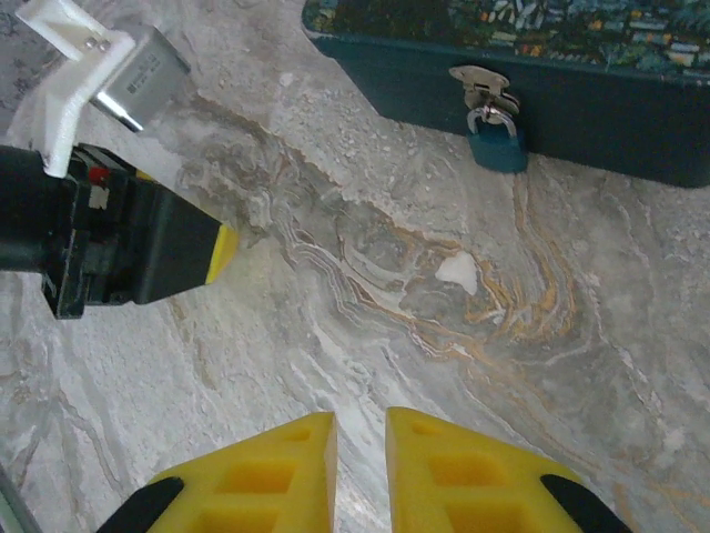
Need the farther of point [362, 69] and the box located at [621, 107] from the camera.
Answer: point [362, 69]
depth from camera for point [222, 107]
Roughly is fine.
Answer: 0.31 m
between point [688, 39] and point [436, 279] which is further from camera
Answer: point [436, 279]
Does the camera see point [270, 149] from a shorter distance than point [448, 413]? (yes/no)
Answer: no
